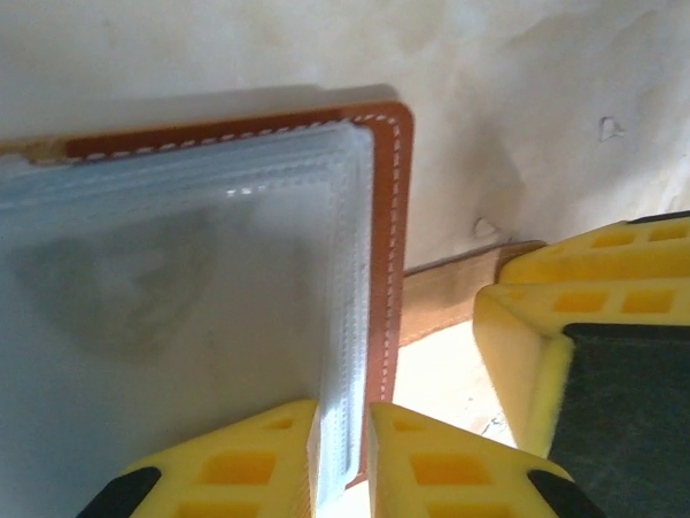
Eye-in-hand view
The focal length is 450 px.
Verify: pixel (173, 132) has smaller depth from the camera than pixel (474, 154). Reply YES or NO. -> YES
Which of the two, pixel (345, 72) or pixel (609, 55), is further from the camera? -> Pixel (609, 55)
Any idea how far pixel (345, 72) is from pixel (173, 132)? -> 0.031 metres
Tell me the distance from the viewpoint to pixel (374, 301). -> 0.100 metres
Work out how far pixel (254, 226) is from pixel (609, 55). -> 0.106 metres
